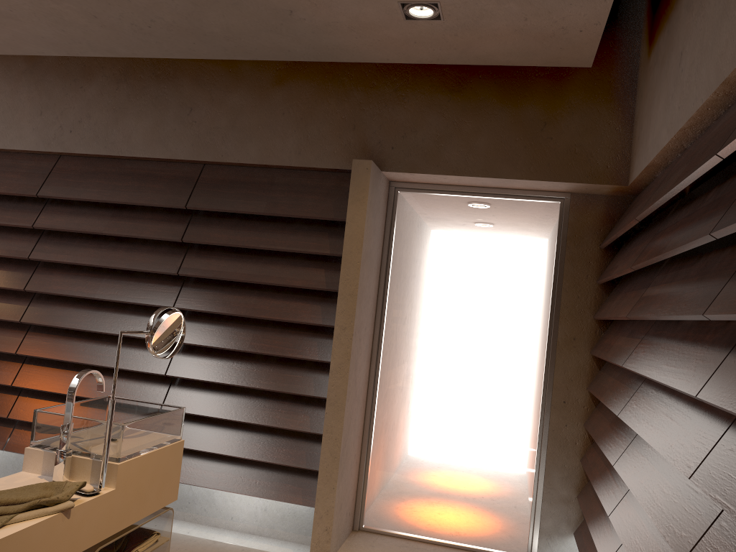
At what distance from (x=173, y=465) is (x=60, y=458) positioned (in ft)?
1.51

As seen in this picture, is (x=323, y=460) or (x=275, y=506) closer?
(x=323, y=460)

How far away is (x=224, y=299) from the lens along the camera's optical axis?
355 centimetres

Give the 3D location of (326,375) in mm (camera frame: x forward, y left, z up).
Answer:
(3416, 222, -534)

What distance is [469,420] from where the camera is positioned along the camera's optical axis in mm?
3531

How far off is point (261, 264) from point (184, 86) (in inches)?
46.2

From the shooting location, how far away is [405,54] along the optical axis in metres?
3.08

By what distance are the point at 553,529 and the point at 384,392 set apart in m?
1.14

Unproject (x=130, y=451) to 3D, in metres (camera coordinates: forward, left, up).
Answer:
(2.11, 0.78, -0.58)

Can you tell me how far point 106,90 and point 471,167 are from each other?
2.25 metres

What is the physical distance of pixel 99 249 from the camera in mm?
3752

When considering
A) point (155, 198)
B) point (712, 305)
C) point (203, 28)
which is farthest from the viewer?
point (155, 198)

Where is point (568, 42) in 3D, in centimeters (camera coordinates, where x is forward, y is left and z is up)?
(276, -87, 101)

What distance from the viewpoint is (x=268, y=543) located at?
3.46 meters

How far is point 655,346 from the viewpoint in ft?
7.07

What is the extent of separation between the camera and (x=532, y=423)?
136 inches

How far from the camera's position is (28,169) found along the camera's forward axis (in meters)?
3.95

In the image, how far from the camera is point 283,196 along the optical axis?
3538 mm

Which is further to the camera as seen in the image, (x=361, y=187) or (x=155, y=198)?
(x=155, y=198)

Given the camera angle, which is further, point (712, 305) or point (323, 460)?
point (323, 460)

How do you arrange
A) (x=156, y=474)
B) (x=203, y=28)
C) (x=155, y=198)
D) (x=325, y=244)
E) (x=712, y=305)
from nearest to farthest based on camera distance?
1. (x=712, y=305)
2. (x=156, y=474)
3. (x=203, y=28)
4. (x=325, y=244)
5. (x=155, y=198)

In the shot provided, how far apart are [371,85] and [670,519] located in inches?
102

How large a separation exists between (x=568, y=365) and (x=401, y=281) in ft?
3.35
